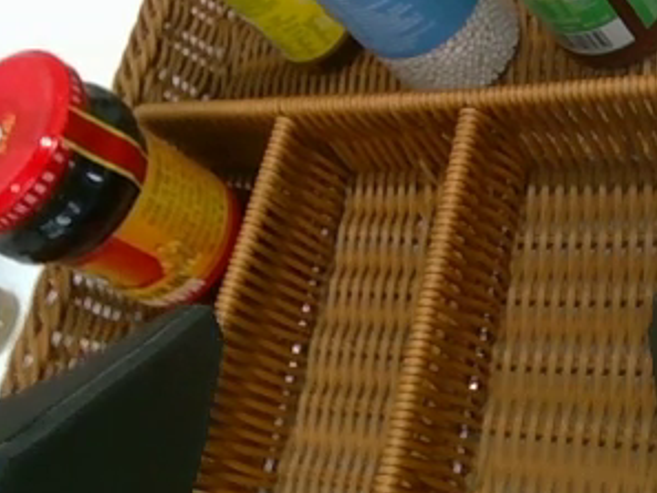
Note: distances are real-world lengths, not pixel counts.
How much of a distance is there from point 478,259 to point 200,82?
0.199 meters

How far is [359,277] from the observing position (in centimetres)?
36.3

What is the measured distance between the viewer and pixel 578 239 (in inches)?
12.38

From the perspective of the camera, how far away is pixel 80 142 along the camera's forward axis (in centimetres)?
28.7

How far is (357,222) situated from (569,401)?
0.124 m

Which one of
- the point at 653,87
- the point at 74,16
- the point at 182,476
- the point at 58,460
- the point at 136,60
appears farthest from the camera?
the point at 74,16

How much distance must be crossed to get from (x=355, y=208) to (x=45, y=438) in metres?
0.291

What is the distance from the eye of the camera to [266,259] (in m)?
0.343

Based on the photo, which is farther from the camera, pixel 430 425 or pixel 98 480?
pixel 430 425

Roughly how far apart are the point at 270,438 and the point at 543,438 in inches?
4.28

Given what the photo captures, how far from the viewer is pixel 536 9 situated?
301mm

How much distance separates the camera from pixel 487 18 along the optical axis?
1.099 feet

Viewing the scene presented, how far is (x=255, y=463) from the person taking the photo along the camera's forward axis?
343 millimetres

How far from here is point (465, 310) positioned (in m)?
0.299

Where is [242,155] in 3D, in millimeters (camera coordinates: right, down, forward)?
(-38, -41, 402)

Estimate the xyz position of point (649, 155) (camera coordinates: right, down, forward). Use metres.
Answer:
(0.114, -0.032, 0.297)

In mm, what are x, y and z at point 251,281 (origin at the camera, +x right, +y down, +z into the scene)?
(-28, 13, 336)

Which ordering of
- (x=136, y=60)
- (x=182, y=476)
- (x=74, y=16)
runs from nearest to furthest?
(x=182, y=476)
(x=136, y=60)
(x=74, y=16)

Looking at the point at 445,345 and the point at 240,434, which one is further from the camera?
the point at 240,434

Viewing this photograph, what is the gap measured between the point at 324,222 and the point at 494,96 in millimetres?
106

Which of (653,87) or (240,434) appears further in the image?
(240,434)

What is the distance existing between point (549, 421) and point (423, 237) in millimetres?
93

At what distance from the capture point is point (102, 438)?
106mm
